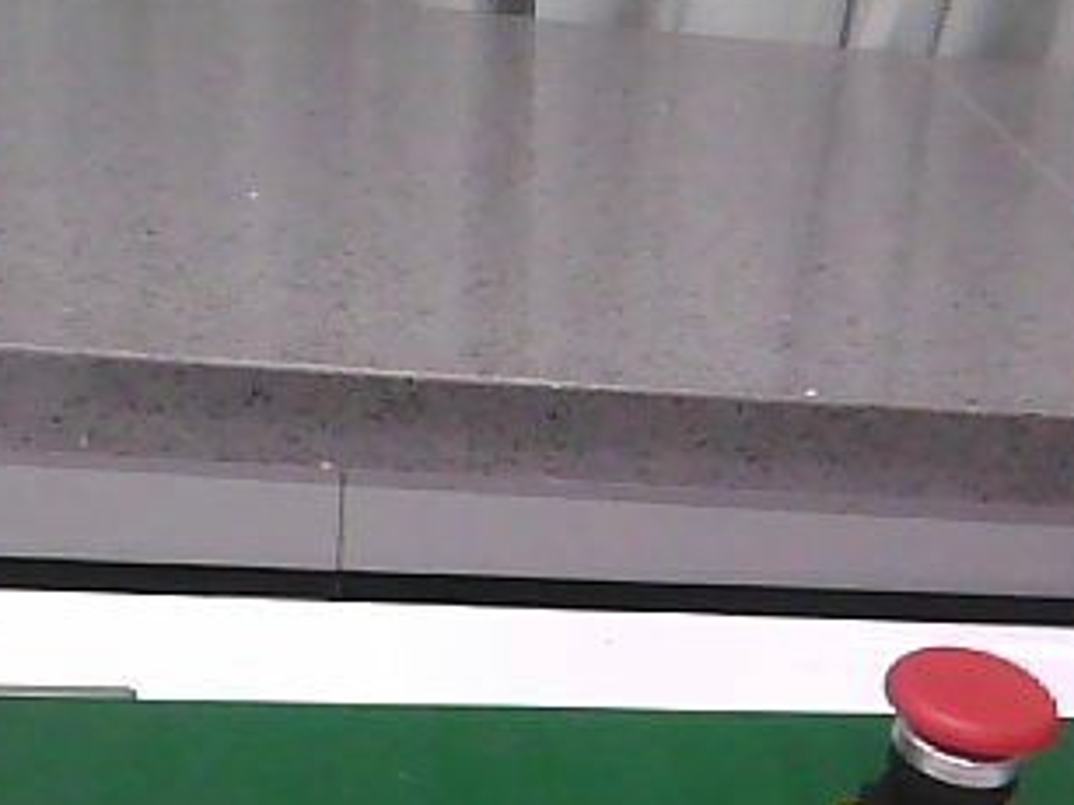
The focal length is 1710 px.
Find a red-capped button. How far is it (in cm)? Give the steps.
Position in the image: (977, 705)
Opposite edges: (893, 703), (1054, 703)
Size in pixels = 1054 - 893 = 161 px
True size ≈ 3.6 cm
Depth = focal length × true size / size in pixels = 1710 × 3.6 / 161 = 38.2 cm
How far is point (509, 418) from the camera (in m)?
0.62
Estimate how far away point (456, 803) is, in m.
0.44
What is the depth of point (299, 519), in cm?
64.1
